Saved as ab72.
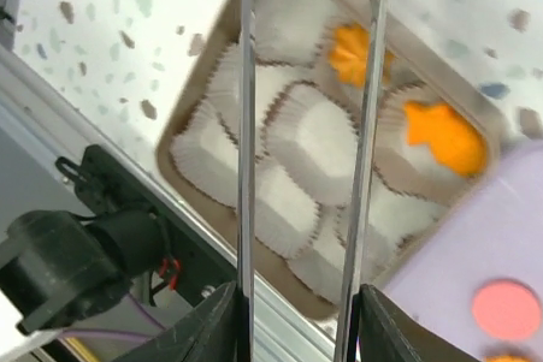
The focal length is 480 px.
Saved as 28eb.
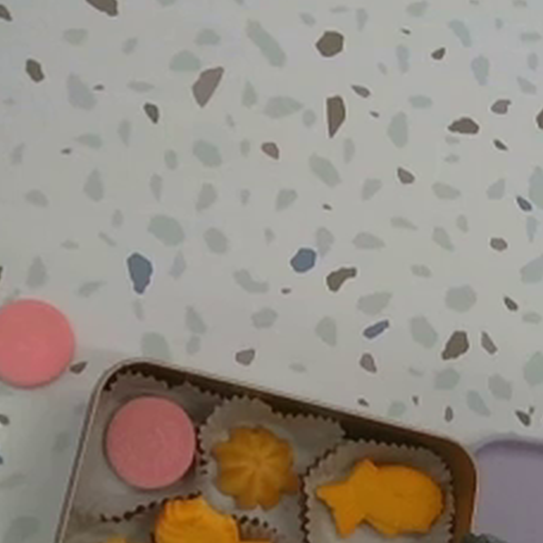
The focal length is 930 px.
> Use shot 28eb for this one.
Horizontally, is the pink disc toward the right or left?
left
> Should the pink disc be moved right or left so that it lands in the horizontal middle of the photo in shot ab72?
left
